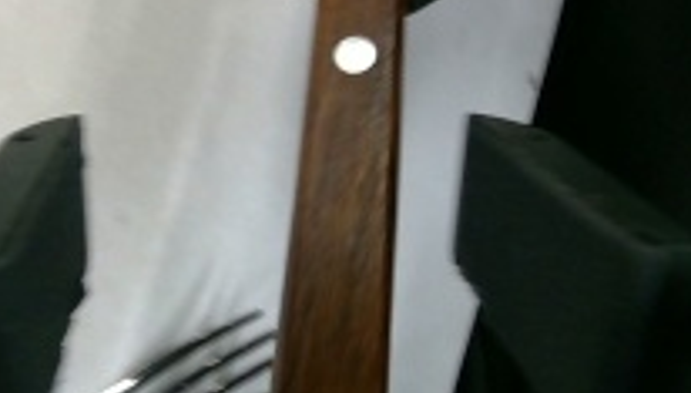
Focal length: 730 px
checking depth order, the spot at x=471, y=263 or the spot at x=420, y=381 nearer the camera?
the spot at x=471, y=263
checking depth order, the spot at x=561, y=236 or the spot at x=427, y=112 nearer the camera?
the spot at x=561, y=236
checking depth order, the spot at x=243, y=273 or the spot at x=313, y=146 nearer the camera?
the spot at x=313, y=146
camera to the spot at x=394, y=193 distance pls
0.110 metres
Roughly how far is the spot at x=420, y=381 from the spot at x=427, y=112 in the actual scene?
0.065 metres
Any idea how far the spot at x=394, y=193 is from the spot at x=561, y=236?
0.029 metres
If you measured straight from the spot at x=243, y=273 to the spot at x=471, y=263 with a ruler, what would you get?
0.077 metres
